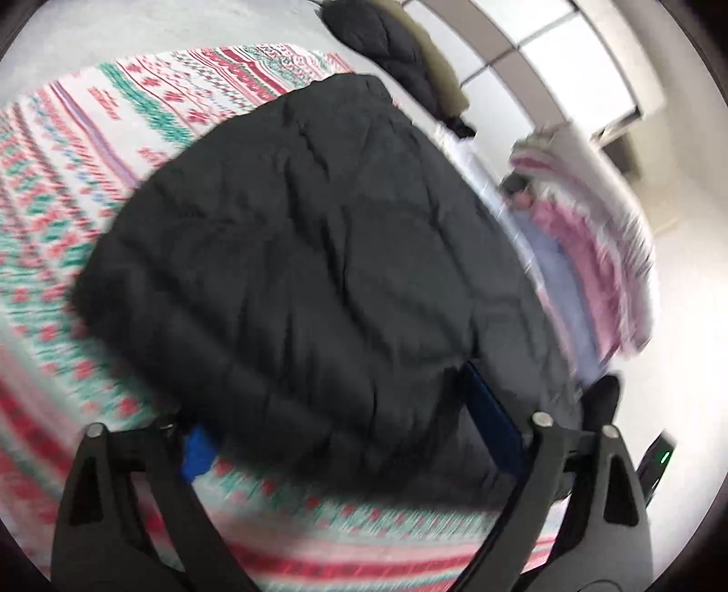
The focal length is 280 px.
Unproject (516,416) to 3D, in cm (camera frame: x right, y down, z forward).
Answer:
(5.2, 4.0, 7.4)

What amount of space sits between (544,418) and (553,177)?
0.848 metres

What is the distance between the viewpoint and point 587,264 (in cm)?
65.5

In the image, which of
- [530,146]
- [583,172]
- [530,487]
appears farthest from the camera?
[530,146]

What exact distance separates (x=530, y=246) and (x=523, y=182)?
20.4 cm

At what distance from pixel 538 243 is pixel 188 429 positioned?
89.5 centimetres

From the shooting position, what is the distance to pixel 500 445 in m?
0.076

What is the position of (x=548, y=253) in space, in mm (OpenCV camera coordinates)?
(587, -120, 705)

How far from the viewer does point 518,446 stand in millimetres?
65

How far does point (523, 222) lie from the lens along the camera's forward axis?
27.52 inches

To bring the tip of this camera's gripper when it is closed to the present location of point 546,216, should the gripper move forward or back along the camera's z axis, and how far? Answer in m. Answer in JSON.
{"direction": "forward", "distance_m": 0.522}

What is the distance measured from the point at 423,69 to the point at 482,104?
4.073 feet

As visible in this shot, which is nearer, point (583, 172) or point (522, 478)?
point (522, 478)

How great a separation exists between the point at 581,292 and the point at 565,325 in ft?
0.423

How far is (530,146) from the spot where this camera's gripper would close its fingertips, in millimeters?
969

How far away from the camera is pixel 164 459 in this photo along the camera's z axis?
53 mm

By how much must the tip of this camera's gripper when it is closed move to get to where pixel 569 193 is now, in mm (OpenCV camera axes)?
(609, -318, 459)

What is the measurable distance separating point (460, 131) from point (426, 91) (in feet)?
0.549

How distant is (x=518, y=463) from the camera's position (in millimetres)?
62

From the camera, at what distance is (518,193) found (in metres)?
0.709

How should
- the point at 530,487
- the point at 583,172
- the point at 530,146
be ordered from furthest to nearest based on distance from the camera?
1. the point at 530,146
2. the point at 583,172
3. the point at 530,487

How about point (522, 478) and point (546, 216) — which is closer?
point (522, 478)

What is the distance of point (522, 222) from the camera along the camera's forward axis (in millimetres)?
699

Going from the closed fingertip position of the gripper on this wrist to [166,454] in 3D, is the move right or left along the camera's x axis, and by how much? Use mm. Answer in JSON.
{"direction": "left", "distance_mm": 52}

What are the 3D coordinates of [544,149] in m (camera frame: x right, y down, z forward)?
(0.561, -0.426, 0.610)

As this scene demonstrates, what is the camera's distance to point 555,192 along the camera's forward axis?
2.031 ft

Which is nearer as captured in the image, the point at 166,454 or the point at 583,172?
the point at 166,454
